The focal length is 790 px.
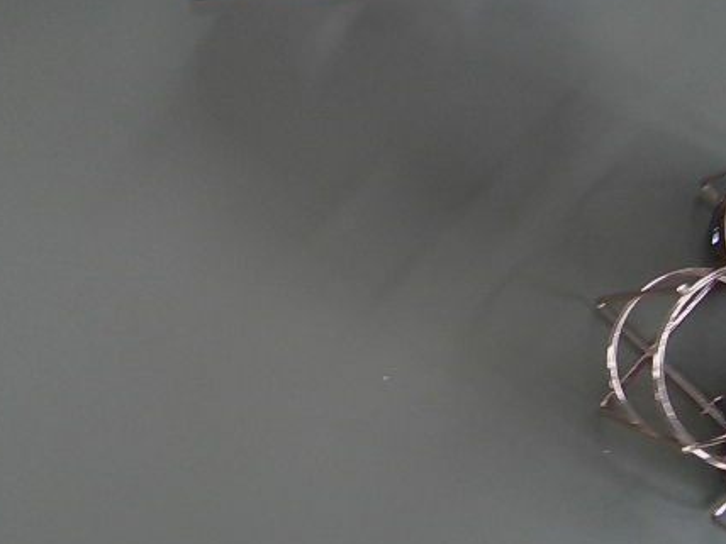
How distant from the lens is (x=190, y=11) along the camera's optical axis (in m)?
0.430

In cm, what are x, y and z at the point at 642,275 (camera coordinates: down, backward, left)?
(0.2, -42.3, -15.1)

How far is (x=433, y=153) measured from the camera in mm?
426

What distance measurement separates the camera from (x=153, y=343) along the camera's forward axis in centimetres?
42.0

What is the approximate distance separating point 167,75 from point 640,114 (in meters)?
0.256

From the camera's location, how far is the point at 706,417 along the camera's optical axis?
1.373 ft

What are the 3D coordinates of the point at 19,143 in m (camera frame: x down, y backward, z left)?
(-0.068, -0.426, 0.182)

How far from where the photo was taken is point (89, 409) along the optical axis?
41.8 centimetres

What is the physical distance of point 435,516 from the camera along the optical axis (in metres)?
0.416

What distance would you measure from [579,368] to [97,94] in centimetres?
29.7

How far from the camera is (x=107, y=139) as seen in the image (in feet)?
1.398

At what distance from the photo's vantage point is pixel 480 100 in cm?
42.7

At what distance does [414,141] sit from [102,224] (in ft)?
0.565

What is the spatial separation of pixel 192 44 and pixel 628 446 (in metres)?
0.318

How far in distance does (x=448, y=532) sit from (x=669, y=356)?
0.497 ft

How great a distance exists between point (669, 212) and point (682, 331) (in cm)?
6.5

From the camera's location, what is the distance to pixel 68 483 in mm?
416

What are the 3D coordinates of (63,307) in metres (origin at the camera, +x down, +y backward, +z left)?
(0.019, -0.421, 0.158)
